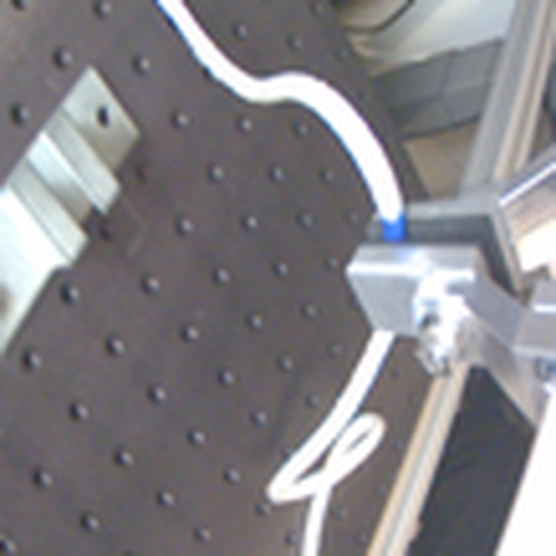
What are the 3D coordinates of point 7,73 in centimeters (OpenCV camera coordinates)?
(-10.3, -5.8, 18.1)

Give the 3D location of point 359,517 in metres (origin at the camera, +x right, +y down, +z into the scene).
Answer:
(0.049, 0.107, 0.305)

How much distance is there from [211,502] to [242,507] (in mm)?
18

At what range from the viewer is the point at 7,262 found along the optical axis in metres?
0.181

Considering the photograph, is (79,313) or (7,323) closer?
(7,323)

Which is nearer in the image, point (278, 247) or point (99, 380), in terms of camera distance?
point (99, 380)

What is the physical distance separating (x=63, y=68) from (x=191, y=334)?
101 mm

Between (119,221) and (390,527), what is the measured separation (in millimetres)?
228

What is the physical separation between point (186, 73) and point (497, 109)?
1.180 ft

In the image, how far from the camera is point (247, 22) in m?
0.252

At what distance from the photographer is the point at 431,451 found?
35.8 centimetres

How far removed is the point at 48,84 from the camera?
192 mm

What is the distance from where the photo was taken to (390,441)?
0.322 m

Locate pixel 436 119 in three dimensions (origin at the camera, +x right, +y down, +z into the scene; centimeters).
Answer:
(25.4, -18.9, 82.0)

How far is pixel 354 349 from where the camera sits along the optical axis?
0.300 m

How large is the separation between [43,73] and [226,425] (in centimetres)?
14.2

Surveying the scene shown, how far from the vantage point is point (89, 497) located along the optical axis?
203mm

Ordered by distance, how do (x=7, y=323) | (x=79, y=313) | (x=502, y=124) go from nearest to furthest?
(x=7, y=323)
(x=79, y=313)
(x=502, y=124)

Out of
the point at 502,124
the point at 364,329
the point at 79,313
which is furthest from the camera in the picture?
the point at 502,124

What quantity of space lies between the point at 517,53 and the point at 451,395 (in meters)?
0.313

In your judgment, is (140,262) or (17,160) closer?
(17,160)

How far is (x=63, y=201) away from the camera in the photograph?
0.194 metres

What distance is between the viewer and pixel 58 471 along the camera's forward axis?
0.640ft
